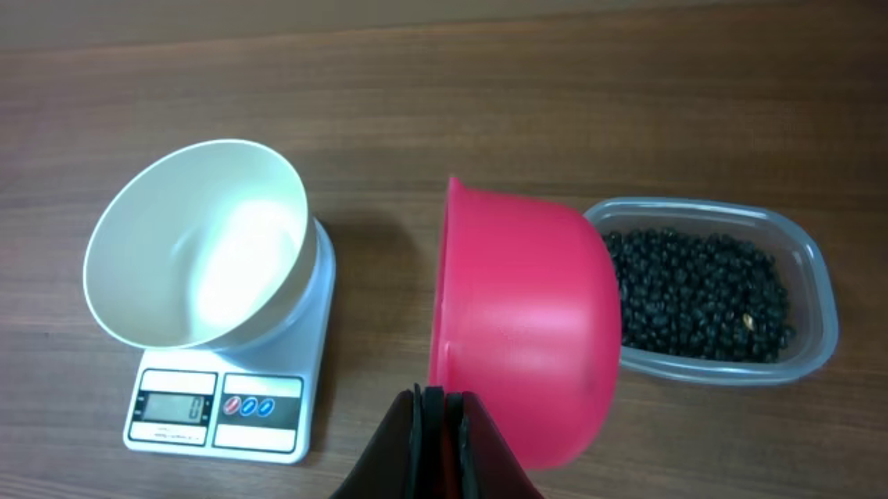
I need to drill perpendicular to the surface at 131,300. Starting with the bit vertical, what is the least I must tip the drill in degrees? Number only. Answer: 72
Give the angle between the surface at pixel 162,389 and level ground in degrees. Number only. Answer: 6
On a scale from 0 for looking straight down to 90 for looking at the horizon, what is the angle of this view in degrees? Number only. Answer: 26
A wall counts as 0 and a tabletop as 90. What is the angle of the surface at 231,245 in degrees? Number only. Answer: 79
